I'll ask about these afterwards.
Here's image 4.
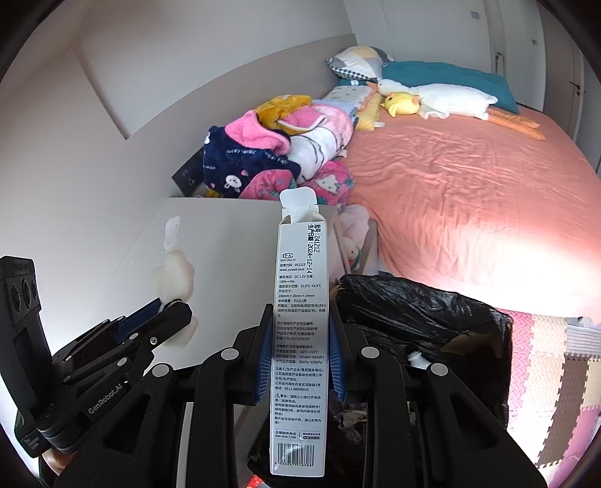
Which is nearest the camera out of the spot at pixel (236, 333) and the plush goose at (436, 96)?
The spot at pixel (236, 333)
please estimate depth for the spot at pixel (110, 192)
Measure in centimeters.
About 41.2 cm
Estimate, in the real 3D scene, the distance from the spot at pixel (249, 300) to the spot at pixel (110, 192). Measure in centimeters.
About 46.9 cm
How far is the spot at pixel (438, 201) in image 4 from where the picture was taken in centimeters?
About 65.6 cm
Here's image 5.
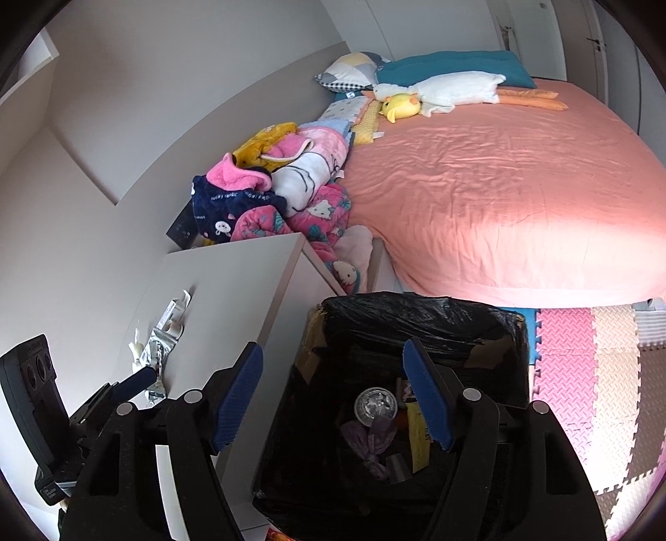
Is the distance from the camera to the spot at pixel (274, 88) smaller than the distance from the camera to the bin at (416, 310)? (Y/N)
N
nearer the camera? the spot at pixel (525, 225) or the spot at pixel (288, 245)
The spot at pixel (288, 245)
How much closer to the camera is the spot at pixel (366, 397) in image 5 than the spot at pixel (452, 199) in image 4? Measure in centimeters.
18.8 cm
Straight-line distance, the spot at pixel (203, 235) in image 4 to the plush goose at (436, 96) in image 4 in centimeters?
About 138.3 cm
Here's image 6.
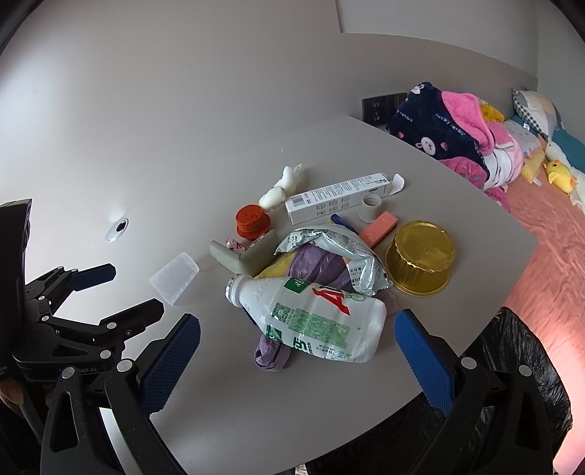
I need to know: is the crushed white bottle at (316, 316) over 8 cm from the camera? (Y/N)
Y
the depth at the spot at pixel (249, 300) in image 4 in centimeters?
About 30.0 cm
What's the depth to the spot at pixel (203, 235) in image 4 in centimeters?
About 41.2 cm
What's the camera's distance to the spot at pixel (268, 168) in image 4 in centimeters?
About 53.4 cm
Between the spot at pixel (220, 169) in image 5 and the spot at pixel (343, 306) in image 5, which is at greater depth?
The spot at pixel (220, 169) in image 5
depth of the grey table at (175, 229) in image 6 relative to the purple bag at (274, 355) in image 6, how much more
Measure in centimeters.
About 16.2 cm
